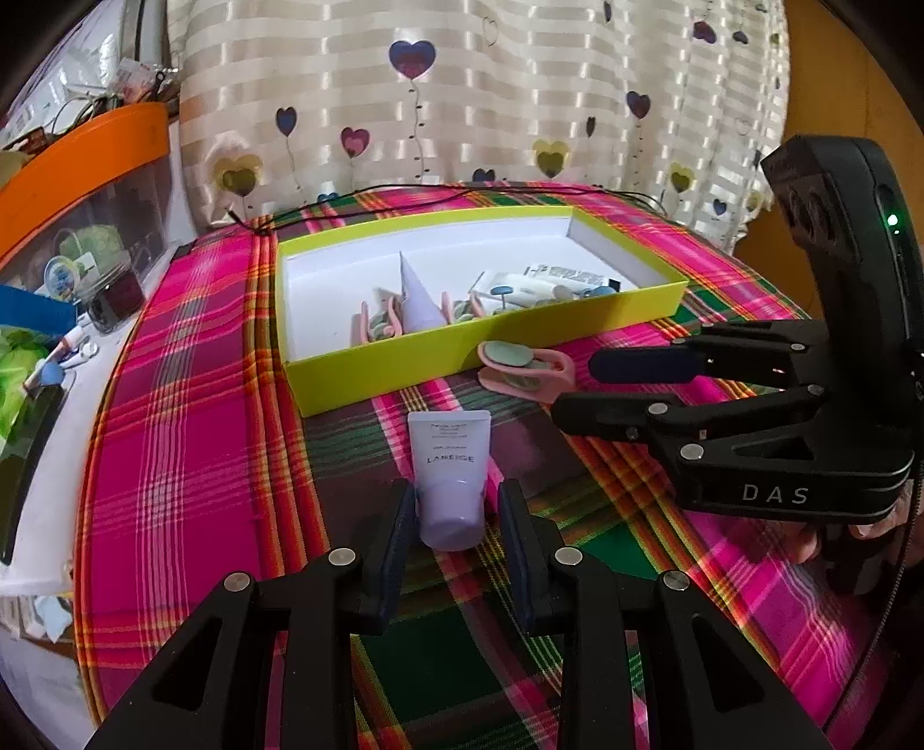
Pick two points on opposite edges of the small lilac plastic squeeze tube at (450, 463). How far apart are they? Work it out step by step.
Physical size ≈ 5.4 cm
Edges: (449, 411), (453, 552)
Size in the image = √((453 - 449)² + (552 - 411)²) = 141 px
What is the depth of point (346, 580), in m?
0.073
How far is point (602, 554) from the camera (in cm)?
12.4
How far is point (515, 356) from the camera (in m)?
0.168
